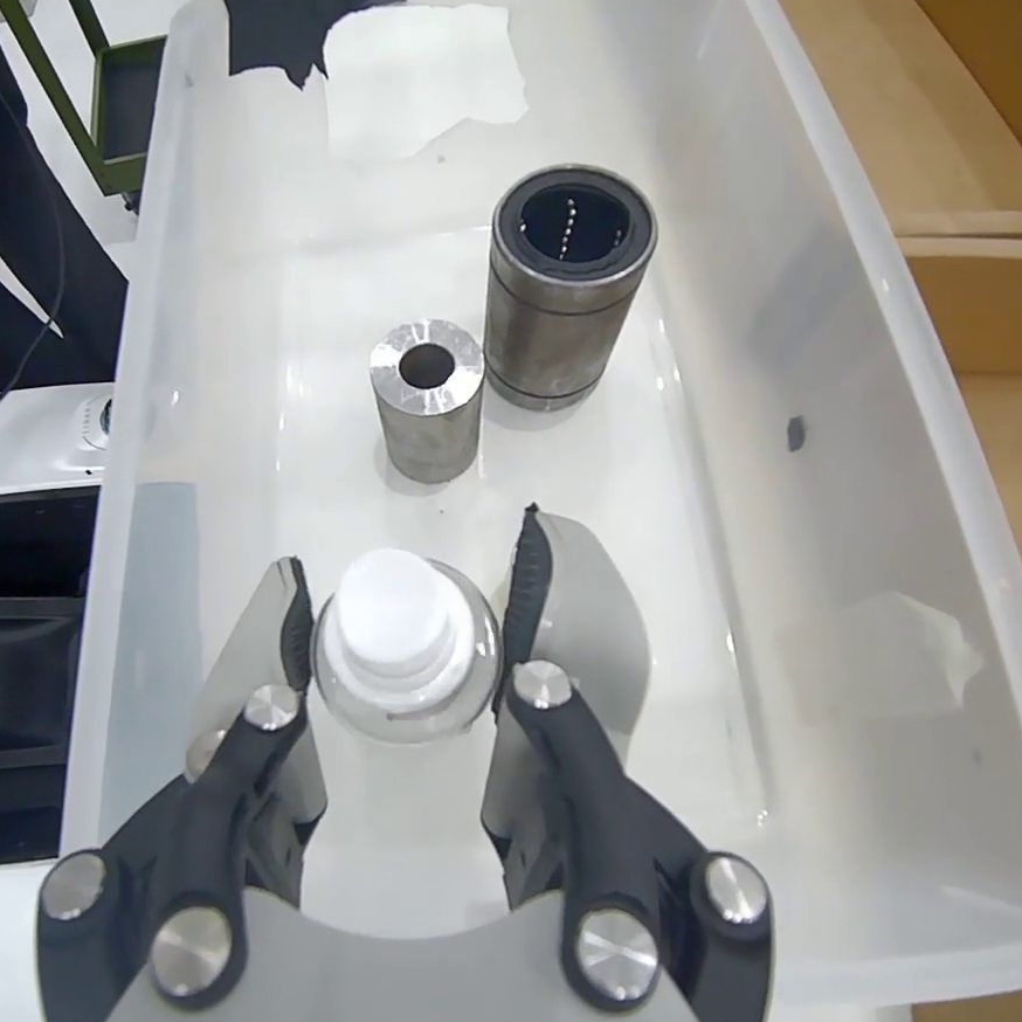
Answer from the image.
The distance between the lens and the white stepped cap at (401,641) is 93 mm.
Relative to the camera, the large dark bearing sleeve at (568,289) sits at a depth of 166 mm.
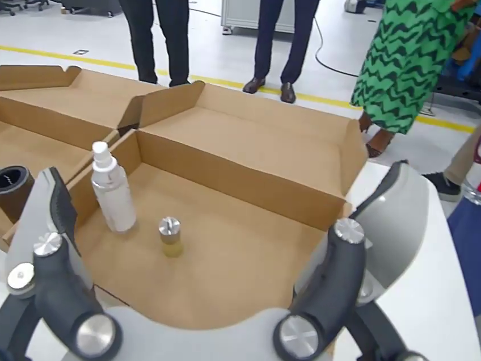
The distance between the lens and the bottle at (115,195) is 316 mm.
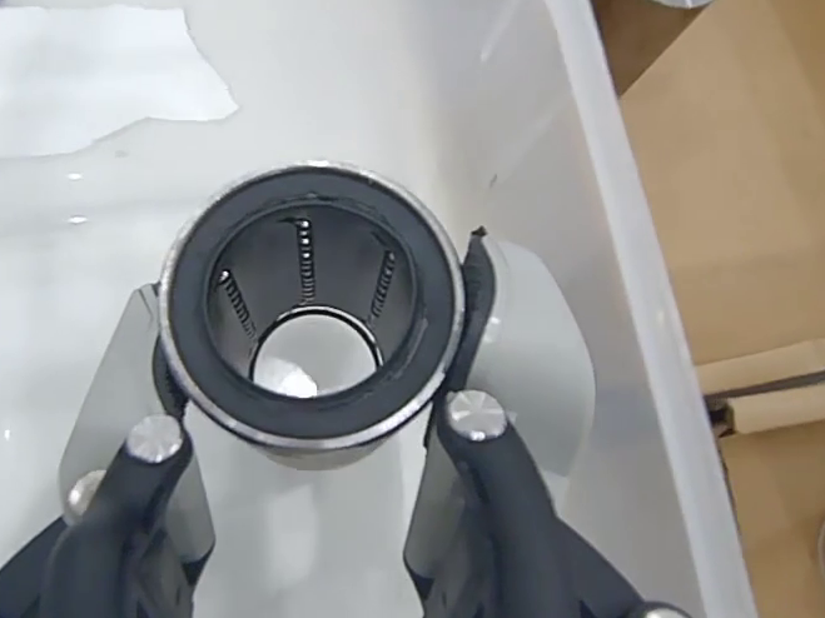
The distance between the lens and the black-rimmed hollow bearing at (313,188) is 111 mm.
